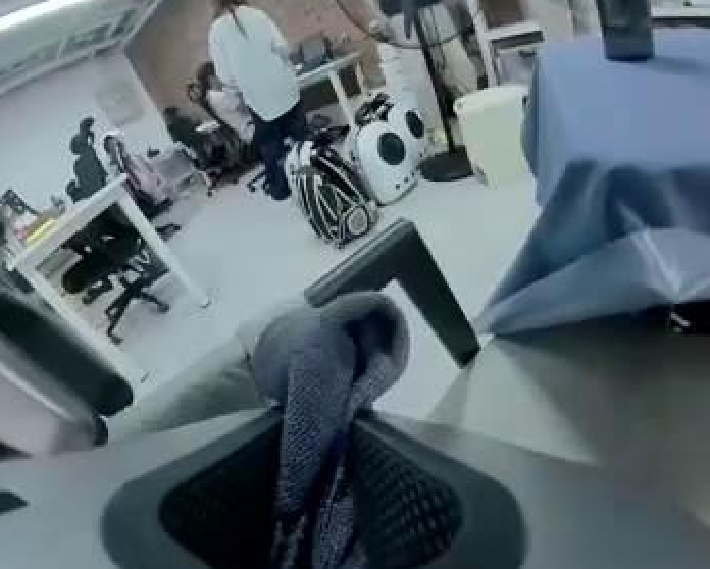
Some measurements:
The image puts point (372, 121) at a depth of 4.9 feet.
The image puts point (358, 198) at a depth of 4.5 feet.
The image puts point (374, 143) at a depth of 4.7 feet.
